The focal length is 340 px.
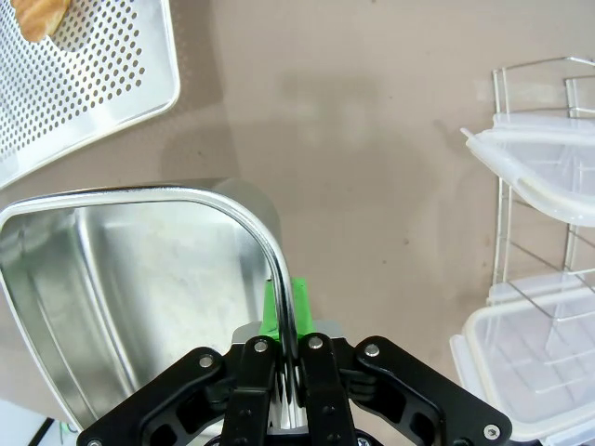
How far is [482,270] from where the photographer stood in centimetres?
28.8

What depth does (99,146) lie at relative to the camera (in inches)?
11.33

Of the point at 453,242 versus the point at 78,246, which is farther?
the point at 453,242

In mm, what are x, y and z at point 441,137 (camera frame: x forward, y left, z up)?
(259, -120, 78)

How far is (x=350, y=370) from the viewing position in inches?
3.95

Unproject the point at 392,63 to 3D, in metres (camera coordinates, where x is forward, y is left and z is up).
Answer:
(0.246, -0.077, 0.137)

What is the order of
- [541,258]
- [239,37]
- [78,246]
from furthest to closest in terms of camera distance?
[541,258]
[239,37]
[78,246]

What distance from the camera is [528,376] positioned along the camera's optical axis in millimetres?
205

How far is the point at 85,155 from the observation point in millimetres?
292

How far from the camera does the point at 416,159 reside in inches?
10.50

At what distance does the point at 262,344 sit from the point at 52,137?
33.8cm

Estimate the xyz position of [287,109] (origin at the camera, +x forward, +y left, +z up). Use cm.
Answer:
(26.5, 0.9, 10.0)

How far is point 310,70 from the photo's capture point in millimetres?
254

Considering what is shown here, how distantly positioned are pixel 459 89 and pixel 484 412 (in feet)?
0.842

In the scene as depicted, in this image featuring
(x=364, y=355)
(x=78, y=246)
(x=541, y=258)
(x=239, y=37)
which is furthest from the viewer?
(x=541, y=258)

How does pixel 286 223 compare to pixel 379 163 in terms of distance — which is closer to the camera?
pixel 379 163

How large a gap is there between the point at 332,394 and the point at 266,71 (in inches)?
9.88

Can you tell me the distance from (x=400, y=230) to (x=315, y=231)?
7.4cm

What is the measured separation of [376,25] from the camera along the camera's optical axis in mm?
237

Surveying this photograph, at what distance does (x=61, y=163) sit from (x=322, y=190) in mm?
279

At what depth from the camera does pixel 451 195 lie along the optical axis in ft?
0.892

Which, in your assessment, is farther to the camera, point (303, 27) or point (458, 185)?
point (458, 185)

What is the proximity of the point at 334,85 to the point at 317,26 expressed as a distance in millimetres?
54
